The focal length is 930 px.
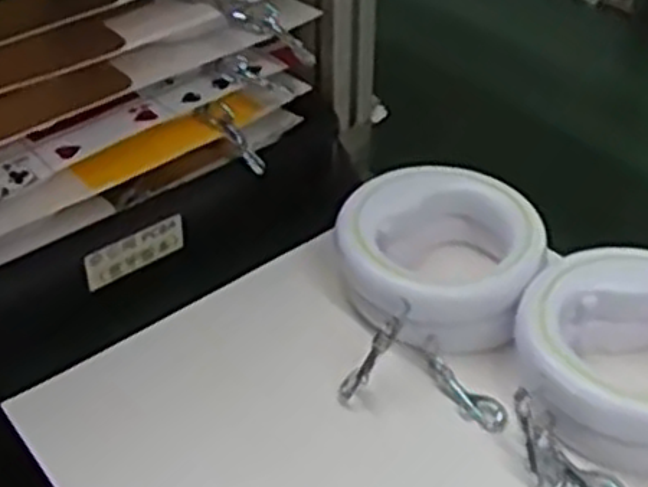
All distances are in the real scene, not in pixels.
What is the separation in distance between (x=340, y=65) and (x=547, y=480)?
31.3 cm

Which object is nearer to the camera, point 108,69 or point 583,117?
point 108,69

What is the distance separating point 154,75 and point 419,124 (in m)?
0.689

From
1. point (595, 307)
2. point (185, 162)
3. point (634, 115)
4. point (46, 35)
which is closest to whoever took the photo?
point (46, 35)

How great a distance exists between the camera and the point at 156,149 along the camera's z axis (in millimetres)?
609

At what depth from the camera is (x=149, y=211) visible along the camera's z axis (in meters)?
0.612

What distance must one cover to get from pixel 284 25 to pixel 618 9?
511 millimetres

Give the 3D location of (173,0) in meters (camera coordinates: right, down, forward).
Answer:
(-0.094, -0.152, 0.568)

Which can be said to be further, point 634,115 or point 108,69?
point 634,115

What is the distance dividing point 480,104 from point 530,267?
0.681 m

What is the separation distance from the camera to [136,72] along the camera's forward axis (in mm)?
578

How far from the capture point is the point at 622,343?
596mm

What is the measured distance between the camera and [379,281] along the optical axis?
0.589 meters

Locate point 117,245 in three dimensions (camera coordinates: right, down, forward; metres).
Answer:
(-0.138, 0.001, 0.609)

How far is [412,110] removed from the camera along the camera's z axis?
1.223 m

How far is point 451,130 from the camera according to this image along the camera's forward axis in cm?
124.3

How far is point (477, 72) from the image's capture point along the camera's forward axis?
3.954 feet

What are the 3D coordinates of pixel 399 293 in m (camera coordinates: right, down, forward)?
(0.046, 0.030, 0.582)

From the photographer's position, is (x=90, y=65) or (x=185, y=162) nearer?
(x=90, y=65)

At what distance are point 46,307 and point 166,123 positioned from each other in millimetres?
146

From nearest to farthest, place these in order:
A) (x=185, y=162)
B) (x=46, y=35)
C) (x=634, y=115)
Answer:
(x=46, y=35), (x=185, y=162), (x=634, y=115)

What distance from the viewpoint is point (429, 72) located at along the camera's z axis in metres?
1.198

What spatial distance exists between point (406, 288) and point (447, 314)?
0.097ft
